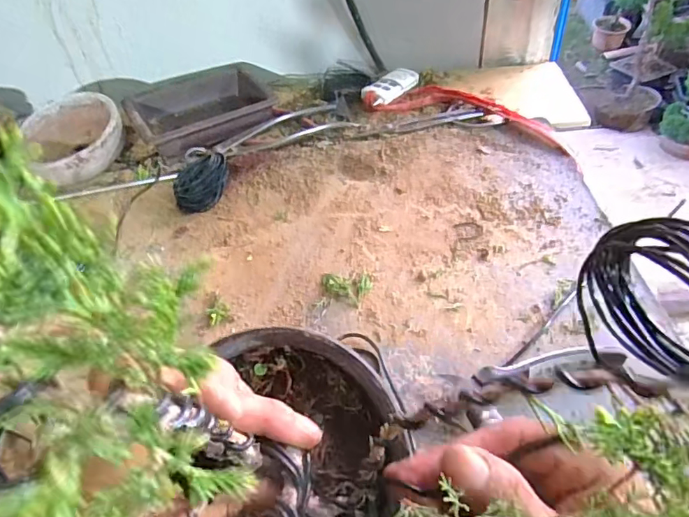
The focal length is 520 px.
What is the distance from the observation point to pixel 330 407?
27.8cm

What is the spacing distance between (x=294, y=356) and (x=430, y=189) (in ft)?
1.121

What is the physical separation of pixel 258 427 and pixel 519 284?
0.305 m

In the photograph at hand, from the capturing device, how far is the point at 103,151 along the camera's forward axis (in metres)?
0.606

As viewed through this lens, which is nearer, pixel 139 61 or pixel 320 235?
pixel 320 235

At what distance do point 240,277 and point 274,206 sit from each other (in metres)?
0.103

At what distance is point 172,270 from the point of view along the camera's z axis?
0.530m

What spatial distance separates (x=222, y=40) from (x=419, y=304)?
1.614 ft

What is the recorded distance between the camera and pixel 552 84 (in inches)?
27.37

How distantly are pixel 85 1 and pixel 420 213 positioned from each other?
51.5 cm

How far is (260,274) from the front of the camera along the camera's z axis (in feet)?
1.681

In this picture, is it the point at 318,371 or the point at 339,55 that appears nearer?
the point at 318,371

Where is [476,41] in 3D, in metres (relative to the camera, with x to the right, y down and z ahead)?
(0.183, -0.300, 0.724)

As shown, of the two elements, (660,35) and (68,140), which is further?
(660,35)

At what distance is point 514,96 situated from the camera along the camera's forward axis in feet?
2.240

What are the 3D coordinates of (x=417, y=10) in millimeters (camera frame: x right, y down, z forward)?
(98, -331, 700)

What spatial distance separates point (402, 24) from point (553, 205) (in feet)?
1.129

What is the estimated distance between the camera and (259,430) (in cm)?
24.8

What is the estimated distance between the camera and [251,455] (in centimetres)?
23.8

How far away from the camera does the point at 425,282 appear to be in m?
0.485

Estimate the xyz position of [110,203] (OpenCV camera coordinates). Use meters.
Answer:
(-0.269, -0.063, 0.603)

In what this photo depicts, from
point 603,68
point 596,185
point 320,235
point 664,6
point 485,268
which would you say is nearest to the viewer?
point 485,268

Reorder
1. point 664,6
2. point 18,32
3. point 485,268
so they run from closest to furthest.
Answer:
1. point 485,268
2. point 18,32
3. point 664,6
